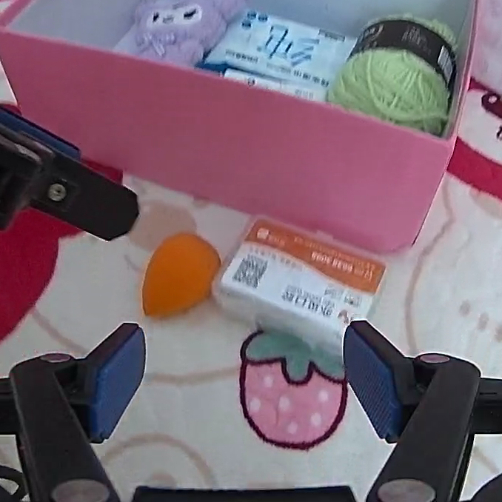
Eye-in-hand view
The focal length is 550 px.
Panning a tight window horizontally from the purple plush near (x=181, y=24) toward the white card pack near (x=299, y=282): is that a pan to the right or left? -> Right
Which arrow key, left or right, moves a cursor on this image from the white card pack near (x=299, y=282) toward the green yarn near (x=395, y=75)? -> Right
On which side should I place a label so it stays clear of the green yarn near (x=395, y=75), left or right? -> Left
